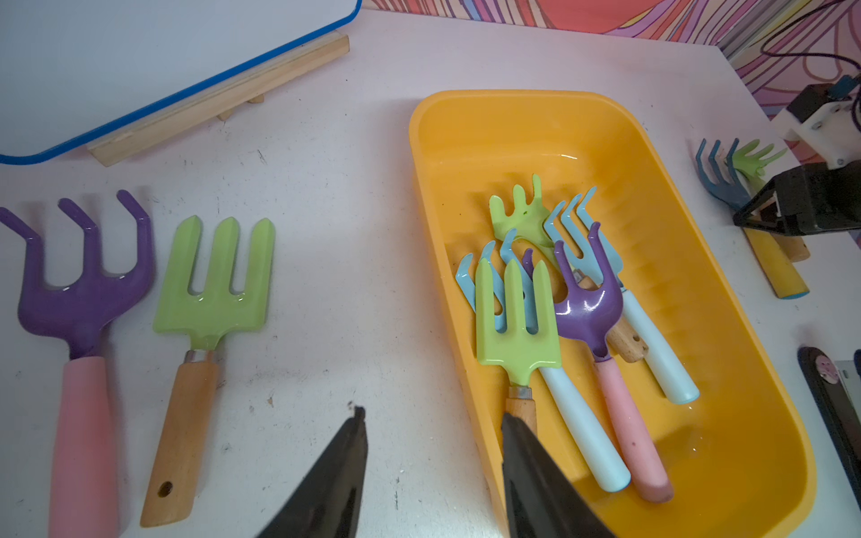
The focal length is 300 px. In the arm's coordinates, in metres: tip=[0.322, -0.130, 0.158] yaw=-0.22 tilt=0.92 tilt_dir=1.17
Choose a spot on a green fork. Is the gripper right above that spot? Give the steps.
Green fork: at (219, 289)
Going straight down, the gripper lands at: (386, 420)
Error right in the picture ~ -0.129 m
Error up in the picture ~ 0.084 m
Picture right, in the arm's axes = (cos(yaw), sin(yaw)) = (cos(-0.22), sin(-0.22)) = (0.976, -0.218)
Picture up, in the arm's axes = (-sin(yaw), cos(yaw)) = (0.218, 0.976)
Move = error right * picture right + error up * picture up = -0.129 * (0.976, -0.218) + 0.084 * (0.218, 0.976) = (-0.108, 0.110) m
New position = tip + move = (0.322, -0.130) + (-0.108, 0.110) = (0.214, -0.020) m
Distance to move = sqrt((-0.108)**2 + 0.110**2) = 0.154 m
Lined up (within 0.02 m)? 0.154 >= 0.02, so no
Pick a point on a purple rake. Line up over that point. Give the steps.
Purple rake: at (88, 297)
Going straight down, the gripper lands at: (386, 420)
Error right in the picture ~ -0.205 m
Error up in the picture ~ 0.071 m
Picture right, in the arm's axes = (cos(yaw), sin(yaw)) = (cos(-0.22), sin(-0.22)) = (0.976, -0.218)
Picture up, in the arm's axes = (-sin(yaw), cos(yaw)) = (0.218, 0.976)
Move = error right * picture right + error up * picture up = -0.205 * (0.976, -0.218) + 0.071 * (0.218, 0.976) = (-0.185, 0.114) m
New position = tip + move = (0.322, -0.130) + (-0.185, 0.114) = (0.137, -0.016) m
Distance to move = sqrt((-0.185)**2 + 0.114**2) = 0.217 m
Lined up to begin with (within 0.02 m)? 0.217 >= 0.02, so no
